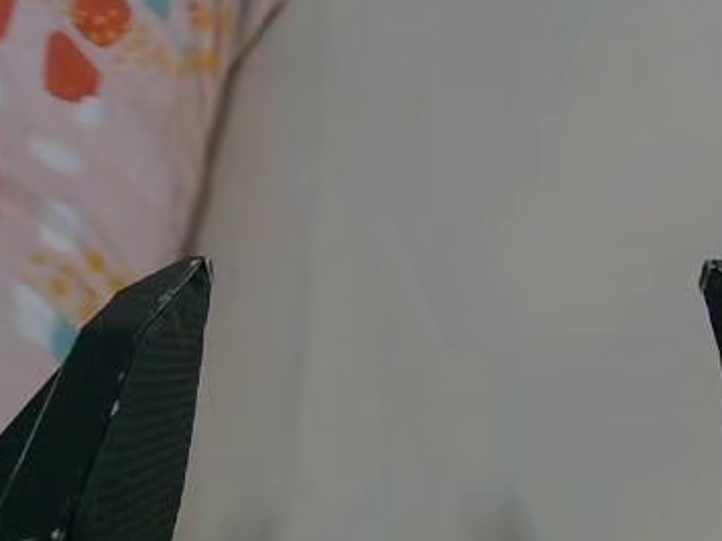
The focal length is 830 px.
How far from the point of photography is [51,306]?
0.291 m

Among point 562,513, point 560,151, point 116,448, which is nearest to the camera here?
point 116,448

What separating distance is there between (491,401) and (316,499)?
7.1 centimetres

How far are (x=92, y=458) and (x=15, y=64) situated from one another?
1.017ft

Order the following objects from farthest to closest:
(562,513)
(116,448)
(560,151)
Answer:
(560,151) → (562,513) → (116,448)

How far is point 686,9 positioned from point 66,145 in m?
0.300

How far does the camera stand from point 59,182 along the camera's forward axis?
32.0 cm

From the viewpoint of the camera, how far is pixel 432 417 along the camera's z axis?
306 millimetres

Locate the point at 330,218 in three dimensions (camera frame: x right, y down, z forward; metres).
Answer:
(-0.014, -0.025, 0.387)

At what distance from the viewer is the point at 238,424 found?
0.334 metres

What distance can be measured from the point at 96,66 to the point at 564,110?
0.213 metres

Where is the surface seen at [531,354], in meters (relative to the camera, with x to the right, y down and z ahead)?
(0.063, 0.030, 0.307)

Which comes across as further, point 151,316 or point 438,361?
point 438,361

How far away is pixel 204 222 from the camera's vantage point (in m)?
0.414

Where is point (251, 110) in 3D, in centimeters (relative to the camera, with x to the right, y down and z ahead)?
(-6.2, -9.0, 45.9)

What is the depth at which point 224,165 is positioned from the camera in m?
0.437

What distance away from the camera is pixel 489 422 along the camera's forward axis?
0.979ft

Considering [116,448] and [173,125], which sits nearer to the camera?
[116,448]

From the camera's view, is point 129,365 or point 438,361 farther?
point 438,361

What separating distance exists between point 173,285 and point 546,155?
0.290 metres

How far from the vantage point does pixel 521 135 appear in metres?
0.379

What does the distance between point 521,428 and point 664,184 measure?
0.121m

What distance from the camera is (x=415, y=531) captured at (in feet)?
0.934
